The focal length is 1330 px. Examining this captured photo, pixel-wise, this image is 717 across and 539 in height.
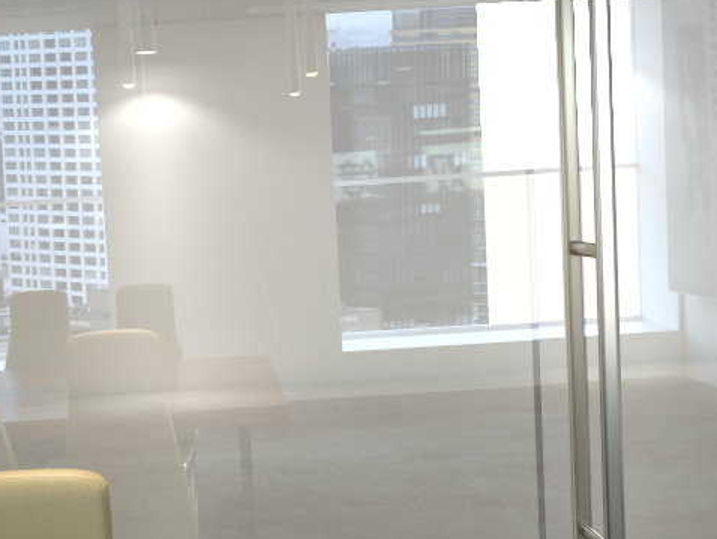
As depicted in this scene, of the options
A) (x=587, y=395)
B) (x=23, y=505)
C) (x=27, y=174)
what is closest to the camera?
(x=23, y=505)

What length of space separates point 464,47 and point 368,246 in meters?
0.74

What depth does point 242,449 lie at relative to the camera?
4.60 metres

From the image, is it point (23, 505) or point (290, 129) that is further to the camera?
point (290, 129)

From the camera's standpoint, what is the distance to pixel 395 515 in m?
4.68

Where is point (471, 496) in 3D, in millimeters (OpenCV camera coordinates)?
(394, 795, 4706)

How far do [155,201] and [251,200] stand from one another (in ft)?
1.08

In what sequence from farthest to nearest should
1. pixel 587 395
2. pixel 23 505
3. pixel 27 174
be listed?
pixel 587 395, pixel 27 174, pixel 23 505

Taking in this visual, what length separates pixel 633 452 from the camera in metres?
4.80

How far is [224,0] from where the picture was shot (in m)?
4.52

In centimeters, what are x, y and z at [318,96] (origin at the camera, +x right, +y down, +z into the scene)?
(-14, -58, 457)

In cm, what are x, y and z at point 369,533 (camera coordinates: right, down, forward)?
(4, 93, 467)

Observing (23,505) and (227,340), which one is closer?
(23,505)

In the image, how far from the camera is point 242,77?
4.54m

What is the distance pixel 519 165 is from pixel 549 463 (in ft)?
3.43

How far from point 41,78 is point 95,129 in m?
0.25

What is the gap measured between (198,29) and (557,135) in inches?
50.4

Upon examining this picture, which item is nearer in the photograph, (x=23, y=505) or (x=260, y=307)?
(x=23, y=505)

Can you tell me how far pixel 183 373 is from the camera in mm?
4567

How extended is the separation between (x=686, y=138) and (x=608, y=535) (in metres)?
1.38

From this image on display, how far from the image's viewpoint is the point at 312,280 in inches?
181

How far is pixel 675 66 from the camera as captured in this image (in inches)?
187

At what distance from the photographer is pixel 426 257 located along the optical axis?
4642 millimetres
